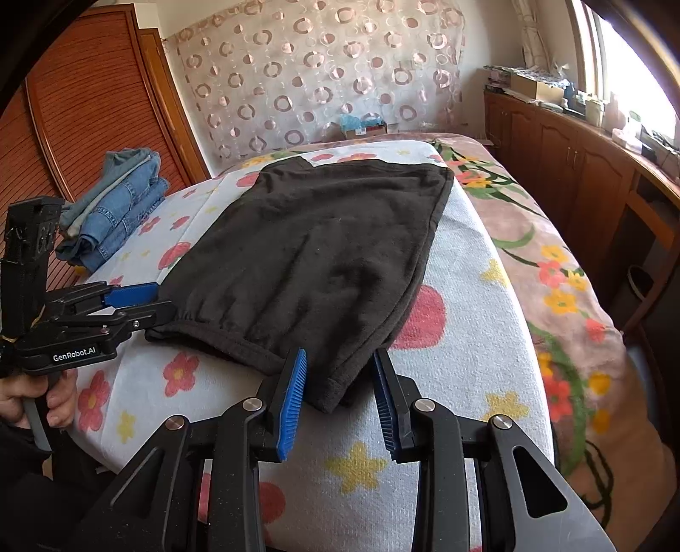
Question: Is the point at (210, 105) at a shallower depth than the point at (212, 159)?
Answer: Yes

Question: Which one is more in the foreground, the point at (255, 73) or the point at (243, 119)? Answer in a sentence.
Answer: That's the point at (255, 73).

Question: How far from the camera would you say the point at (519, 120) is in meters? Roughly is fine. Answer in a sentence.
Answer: It's about 1.1 m away.

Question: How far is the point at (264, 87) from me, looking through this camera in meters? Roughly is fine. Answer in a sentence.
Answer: The point at (264, 87) sits about 1.7 m away.

